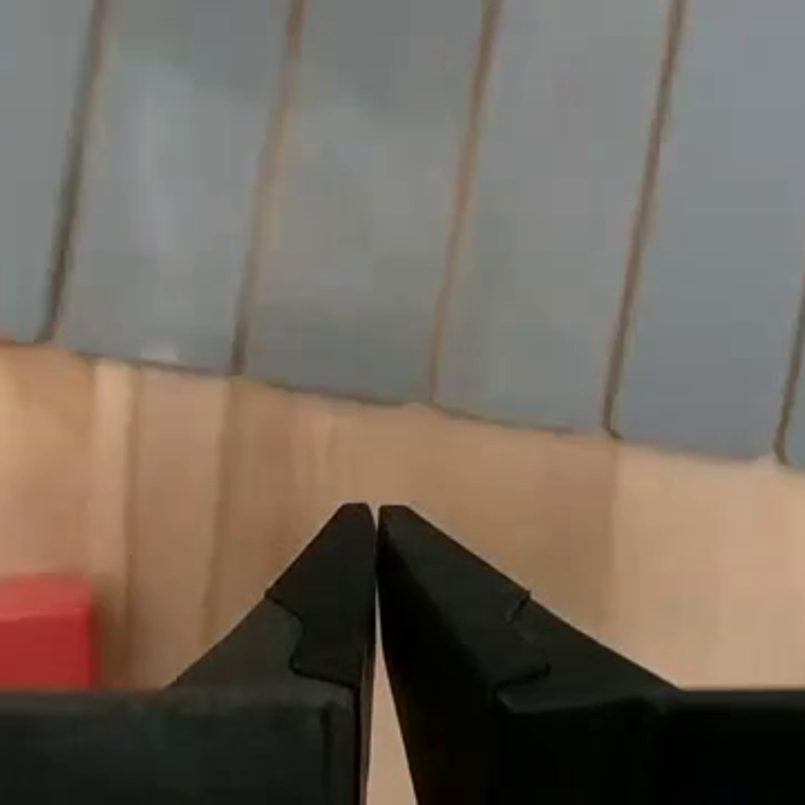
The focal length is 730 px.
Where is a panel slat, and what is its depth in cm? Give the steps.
Position in the image: (191, 81)
Edge pixels: (85, 161), (255, 187)
Apparent span = √((255 - 85)² + (187 - 161)²) = 172 px
Real span ≈ 3.0 cm
Depth = focal length · real span / apparent span = 730 · 3.0 / 172 = 12.7 cm
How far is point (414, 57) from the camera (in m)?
0.126
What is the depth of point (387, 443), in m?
0.128
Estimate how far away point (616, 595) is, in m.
0.131
